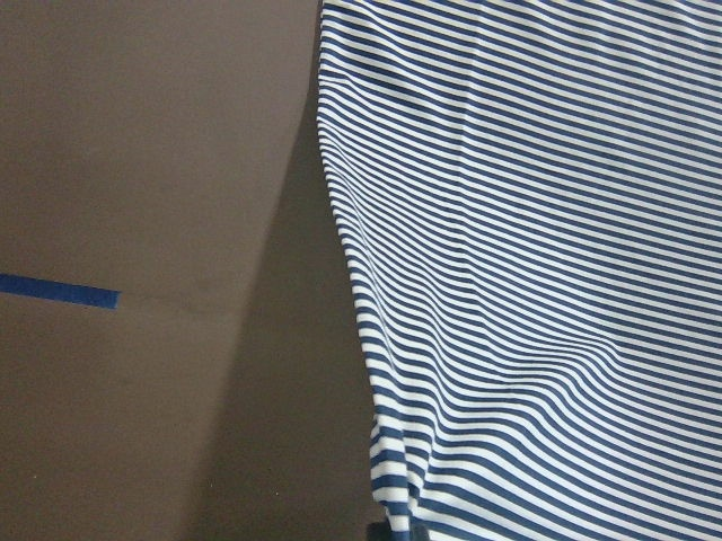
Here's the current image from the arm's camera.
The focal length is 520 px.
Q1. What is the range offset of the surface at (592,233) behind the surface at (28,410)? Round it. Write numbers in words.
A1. Five centimetres.

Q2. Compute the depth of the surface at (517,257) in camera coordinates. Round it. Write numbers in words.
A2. Thirty-one centimetres.

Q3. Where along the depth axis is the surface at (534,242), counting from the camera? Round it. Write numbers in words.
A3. Thirty-two centimetres.

